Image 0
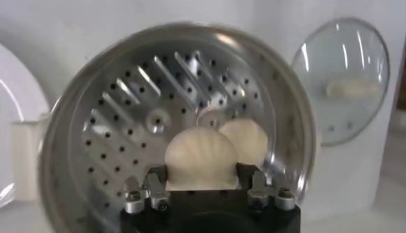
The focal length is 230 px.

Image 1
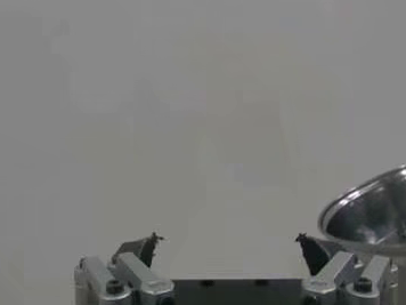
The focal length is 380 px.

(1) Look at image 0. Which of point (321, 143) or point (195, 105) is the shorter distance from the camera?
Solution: point (195, 105)
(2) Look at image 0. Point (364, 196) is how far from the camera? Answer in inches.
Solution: 25.0 in
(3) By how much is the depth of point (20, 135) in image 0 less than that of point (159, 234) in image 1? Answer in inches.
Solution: 15.8 in
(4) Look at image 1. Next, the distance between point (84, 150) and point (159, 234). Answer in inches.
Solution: 7.1 in
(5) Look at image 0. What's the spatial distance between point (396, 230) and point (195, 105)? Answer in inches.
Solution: 24.8 in
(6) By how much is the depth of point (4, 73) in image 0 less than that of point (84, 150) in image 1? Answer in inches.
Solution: 10.0 in
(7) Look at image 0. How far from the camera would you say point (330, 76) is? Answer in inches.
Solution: 20.8 in
